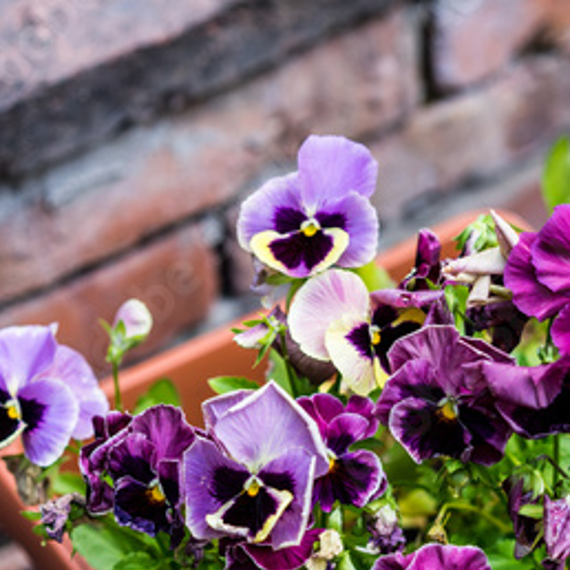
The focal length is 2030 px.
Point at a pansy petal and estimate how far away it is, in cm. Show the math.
Pixel: (268, 427)
Opposite edges: (215, 425), (319, 434)
Apparent span = √((319 − 215)² + (434 − 425)²) = 104 px
True span ≈ 3.8 cm
Distance = focal length × true span ÷ apparent span = 2030 × 3.8 ÷ 104 = 74.2 cm
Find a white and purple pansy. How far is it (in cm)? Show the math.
Pixel: (252, 471)
Opposite edges: (239, 544), (268, 383)
Apparent span = √((268 − 239)² + (544 − 383)²) = 164 px
True span ≈ 5.9 cm
Distance = focal length × true span ÷ apparent span = 2030 × 5.9 ÷ 164 = 73.0 cm
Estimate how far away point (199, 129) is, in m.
1.18
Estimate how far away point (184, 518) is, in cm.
74.2
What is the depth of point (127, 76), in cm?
111.1
